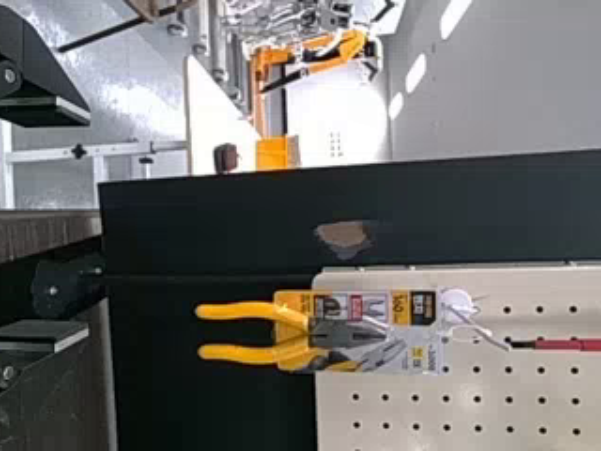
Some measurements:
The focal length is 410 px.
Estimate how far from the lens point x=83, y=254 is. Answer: approx. 0.451m
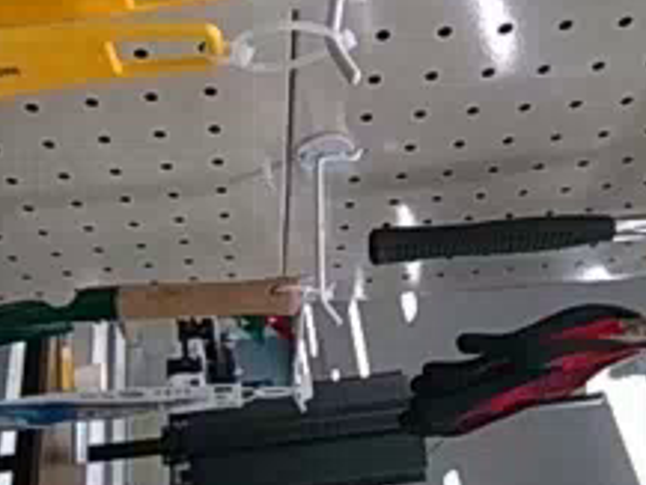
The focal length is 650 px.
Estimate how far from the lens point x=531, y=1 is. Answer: approx. 0.298m
